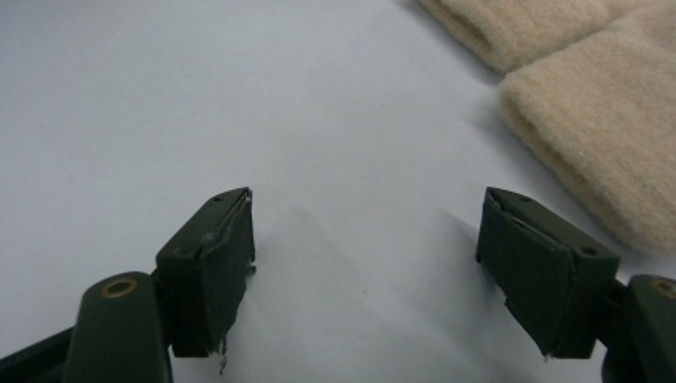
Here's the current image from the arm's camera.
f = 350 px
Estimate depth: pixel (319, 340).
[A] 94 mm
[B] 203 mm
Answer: [A]
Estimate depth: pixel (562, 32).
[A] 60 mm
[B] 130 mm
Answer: [B]
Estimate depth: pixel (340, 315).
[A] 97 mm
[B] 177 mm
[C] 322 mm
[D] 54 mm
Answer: [A]
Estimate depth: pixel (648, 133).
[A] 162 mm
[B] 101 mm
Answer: [B]
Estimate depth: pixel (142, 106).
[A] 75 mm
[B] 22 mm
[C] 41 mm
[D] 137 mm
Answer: [D]
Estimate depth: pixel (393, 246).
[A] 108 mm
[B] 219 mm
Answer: [A]
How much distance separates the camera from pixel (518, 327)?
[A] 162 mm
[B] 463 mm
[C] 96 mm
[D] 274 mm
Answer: [C]
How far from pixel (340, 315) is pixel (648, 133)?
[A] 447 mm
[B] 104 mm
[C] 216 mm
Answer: [B]
